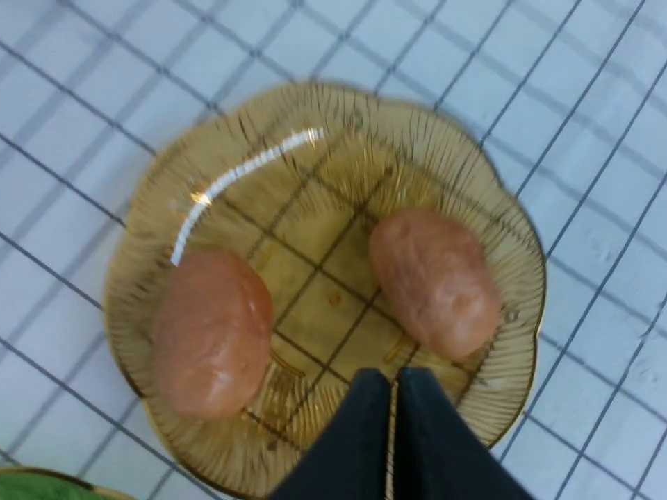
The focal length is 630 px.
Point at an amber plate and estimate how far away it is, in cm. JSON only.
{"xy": [346, 155], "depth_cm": 41.6}
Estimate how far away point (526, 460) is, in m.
0.383
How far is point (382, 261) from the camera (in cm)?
36.3
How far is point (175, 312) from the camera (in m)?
0.324
